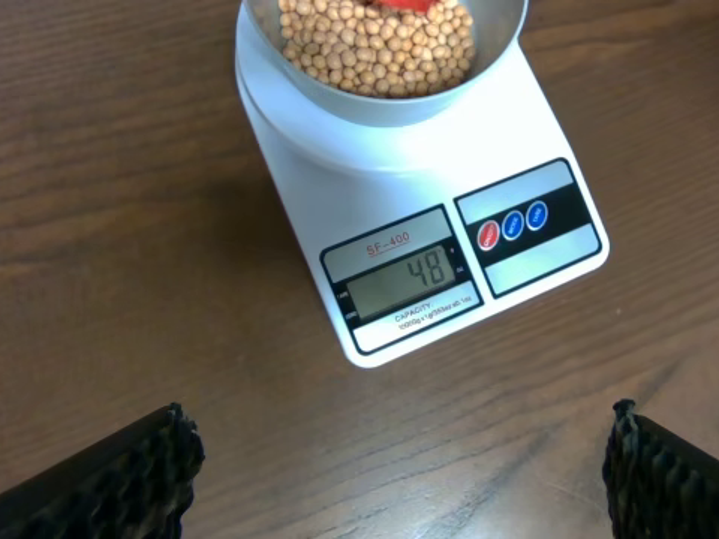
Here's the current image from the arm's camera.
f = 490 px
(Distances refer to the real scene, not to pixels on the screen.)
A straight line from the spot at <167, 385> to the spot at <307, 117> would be fifteen centimetres long.
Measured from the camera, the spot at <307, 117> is twenty-three centimetres away.
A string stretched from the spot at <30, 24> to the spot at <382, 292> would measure twenty-four centimetres.
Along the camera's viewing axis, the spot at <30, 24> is twenty-eight centimetres out.
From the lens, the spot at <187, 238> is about twenty-six centimetres away.
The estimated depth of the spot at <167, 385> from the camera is twenty-four centimetres.
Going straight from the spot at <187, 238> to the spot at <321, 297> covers seven centimetres.
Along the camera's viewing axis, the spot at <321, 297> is twenty-six centimetres out.
